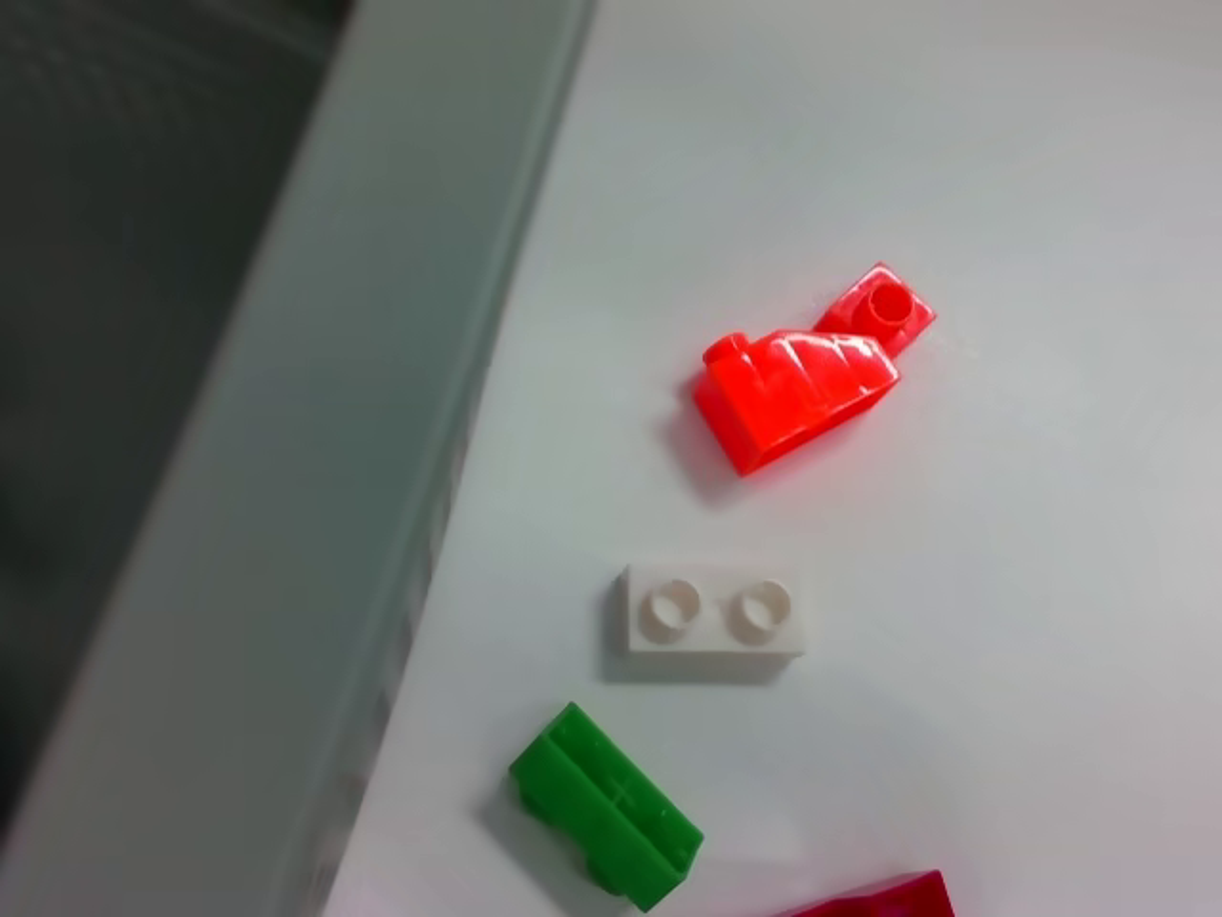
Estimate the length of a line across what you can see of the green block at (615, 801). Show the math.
Physical span ≈ 1.6 cm
Edges: (574, 842), (644, 774)
Apparent span = √((644 - 574)² + (842 - 774)²) = 98 px
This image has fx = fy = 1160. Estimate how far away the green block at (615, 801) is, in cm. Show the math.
Distance from the camera = focal length × physical span / apparent span = 1160 × 1.6 / 98 = 18.9 cm
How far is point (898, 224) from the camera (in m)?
0.241
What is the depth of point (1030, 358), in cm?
23.5
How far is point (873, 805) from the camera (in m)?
0.205
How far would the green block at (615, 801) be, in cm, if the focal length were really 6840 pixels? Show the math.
Distance from the camera = focal length × physical span / apparent span = 6840 × 1.6 / 98 = 111.7 cm
